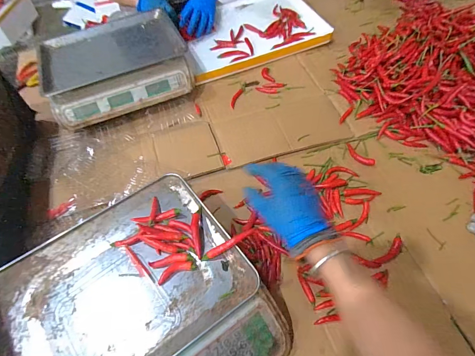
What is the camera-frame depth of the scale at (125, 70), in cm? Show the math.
Opposite edges: (40, 93), (186, 44)
Actual size across the line of sight ≈ 39.7 cm
Size in pixels = √((186 - 40)² + (93 - 44)²) = 154 px
Focal length ≈ 300 px
Depth = focal length × actual size / size in pixels = 300 × 39.7 / 154 = 77.3 cm
